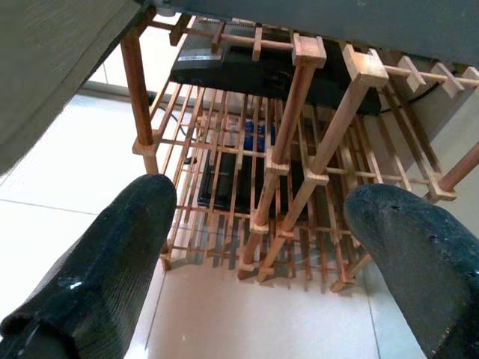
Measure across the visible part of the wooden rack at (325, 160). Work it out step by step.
Real size ≈ 49.2 cm
Endpoints: (138, 137), (461, 178)
Size in pixels = √((461 - 138)² + (178 - 137)²) = 326 px
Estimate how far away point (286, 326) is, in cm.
71.7
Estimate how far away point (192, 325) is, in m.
0.70
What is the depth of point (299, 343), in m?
0.69
